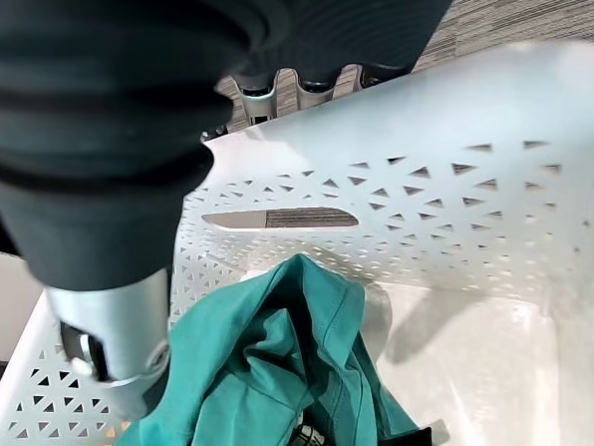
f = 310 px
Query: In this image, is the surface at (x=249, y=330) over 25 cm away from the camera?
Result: no
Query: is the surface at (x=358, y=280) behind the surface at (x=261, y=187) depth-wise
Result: yes
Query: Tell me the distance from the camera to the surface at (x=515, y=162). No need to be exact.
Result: Looks like 9 cm.
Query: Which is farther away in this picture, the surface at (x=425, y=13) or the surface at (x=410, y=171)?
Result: The surface at (x=410, y=171) is the farther one.
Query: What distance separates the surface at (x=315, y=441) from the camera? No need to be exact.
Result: About 19 cm from the camera.
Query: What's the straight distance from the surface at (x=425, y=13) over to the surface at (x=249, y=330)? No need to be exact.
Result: About 17 cm, straight-line.
